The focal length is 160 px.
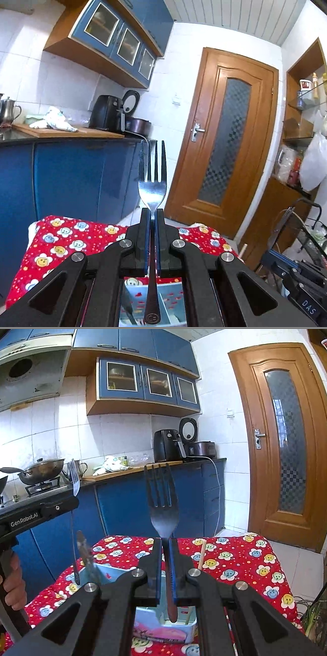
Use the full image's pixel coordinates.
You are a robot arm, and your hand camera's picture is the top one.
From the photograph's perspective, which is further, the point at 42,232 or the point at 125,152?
the point at 125,152

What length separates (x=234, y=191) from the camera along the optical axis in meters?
1.421

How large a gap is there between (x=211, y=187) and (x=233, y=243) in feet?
2.231

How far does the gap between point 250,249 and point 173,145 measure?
49.00 inches

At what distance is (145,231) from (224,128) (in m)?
1.469

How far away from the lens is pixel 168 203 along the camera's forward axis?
5.255 feet

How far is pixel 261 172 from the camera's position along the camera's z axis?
1.317 metres

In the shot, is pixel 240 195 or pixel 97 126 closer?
pixel 97 126

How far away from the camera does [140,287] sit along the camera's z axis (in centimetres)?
15.0

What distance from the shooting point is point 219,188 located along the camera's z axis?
1.461 m

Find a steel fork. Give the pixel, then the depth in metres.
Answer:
(152, 186), 0.128 metres

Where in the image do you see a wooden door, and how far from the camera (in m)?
(227, 151), 1.397 m

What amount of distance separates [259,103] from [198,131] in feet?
2.327

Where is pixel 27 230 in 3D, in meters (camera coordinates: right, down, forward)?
(-0.566, 0.272, 0.416)

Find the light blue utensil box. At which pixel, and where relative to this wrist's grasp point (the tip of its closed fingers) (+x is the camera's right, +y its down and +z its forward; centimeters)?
(170, 304), offset (2.3, 18.0, 4.4)

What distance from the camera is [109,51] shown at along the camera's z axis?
816mm

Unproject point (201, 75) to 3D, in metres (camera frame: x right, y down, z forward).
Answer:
(0.399, -0.884, 1.361)

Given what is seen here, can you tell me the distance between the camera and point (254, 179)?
1347 millimetres

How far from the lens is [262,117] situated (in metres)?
1.260

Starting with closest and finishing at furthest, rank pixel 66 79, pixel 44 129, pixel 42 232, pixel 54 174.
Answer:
1. pixel 42 232
2. pixel 44 129
3. pixel 54 174
4. pixel 66 79
